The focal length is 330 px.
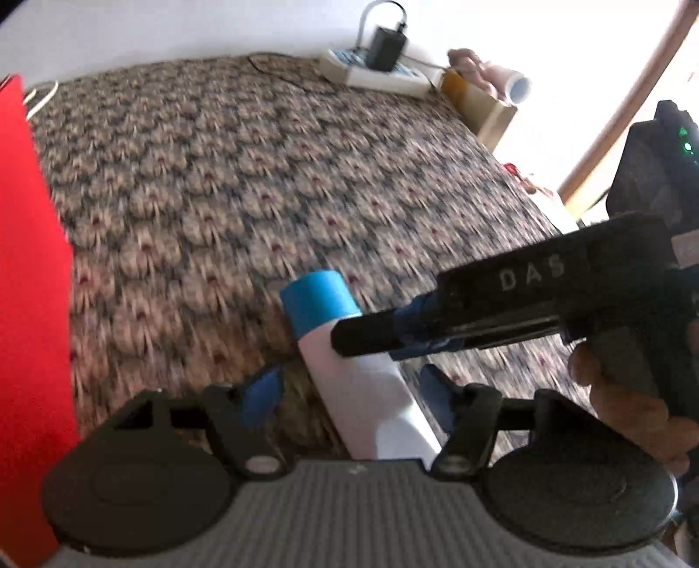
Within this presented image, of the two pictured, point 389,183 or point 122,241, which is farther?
point 389,183

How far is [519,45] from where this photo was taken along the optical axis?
1.710 ft

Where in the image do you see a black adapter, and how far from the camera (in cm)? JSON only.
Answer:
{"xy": [380, 61], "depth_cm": 37.4}

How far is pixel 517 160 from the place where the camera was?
647 millimetres

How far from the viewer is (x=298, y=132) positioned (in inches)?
11.43

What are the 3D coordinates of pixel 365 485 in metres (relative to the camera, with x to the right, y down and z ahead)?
(0.001, 0.037, 0.054)

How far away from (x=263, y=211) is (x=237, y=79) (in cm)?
26.5

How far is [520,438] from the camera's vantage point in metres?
0.176

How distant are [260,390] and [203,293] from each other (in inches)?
3.31

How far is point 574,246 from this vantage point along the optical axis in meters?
0.077

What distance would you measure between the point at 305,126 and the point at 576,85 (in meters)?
0.901

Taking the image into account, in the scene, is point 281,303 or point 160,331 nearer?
point 160,331

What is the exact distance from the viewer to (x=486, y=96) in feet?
1.396

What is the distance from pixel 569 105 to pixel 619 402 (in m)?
1.036

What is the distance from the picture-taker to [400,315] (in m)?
0.128

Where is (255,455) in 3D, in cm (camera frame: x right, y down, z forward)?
(-2.3, 3.6, 6.3)

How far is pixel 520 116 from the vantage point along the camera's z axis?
730 mm

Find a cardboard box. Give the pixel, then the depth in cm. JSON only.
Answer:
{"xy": [485, 105], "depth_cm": 43.5}
